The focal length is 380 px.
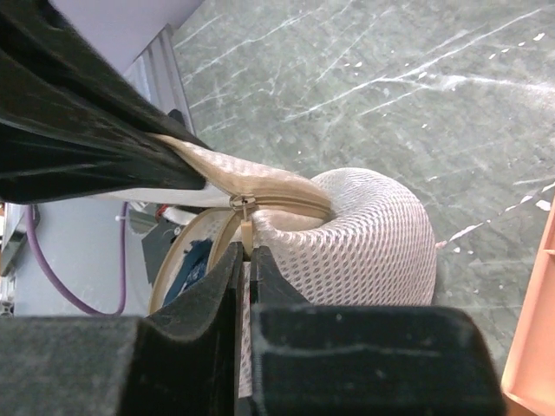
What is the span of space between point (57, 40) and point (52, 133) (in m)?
0.028

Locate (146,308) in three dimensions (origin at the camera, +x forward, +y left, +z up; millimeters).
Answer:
(447, 158, -120)

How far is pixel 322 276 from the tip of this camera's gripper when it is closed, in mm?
35

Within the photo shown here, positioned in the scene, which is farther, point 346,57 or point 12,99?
point 346,57

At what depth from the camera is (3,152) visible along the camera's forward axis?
0.122 metres

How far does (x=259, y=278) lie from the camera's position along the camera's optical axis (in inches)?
4.05

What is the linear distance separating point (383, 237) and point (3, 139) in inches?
6.54

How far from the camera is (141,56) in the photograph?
0.639m

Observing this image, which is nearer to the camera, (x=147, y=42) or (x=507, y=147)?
(x=507, y=147)

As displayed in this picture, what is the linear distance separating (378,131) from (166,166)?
240mm

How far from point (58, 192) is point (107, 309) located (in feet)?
1.313

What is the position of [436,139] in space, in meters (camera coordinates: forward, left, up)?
(0.302, -0.126, 0.054)

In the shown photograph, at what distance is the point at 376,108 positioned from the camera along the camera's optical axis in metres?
0.342

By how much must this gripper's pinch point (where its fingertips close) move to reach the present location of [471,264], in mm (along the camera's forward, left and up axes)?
(114, -144, -21)

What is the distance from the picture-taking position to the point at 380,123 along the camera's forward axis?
33.6 centimetres

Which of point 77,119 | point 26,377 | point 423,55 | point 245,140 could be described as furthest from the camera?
point 245,140

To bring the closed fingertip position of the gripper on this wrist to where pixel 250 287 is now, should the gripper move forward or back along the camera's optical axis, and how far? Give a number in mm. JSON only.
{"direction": "back", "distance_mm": 46}

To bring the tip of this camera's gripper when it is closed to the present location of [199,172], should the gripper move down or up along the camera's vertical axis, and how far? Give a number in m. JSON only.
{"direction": "up", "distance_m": 0.032}

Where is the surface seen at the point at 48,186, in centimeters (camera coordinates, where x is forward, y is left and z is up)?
(14.2, 8.9, 0.8)

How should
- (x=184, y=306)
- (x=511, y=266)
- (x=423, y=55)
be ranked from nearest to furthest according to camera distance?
(x=184, y=306) → (x=511, y=266) → (x=423, y=55)

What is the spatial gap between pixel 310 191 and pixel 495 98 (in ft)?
0.663

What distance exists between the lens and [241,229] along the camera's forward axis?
0.145 meters

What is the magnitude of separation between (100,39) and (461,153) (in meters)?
0.585

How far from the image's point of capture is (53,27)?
0.106 meters

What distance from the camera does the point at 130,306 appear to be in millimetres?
464

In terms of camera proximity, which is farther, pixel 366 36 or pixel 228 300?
pixel 366 36

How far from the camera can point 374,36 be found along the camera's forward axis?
366 millimetres
